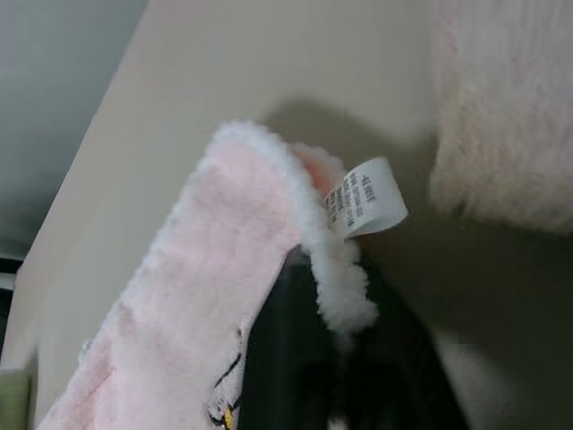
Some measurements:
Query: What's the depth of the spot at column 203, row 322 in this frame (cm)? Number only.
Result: 13.5
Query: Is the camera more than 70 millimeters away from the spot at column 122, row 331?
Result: Yes.
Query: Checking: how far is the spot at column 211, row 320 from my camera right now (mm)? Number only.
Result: 132
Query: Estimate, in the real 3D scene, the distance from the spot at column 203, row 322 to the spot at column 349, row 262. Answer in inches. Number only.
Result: 3.3
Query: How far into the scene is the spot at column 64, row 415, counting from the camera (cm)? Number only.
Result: 19.1
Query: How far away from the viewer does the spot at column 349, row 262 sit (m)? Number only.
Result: 0.069
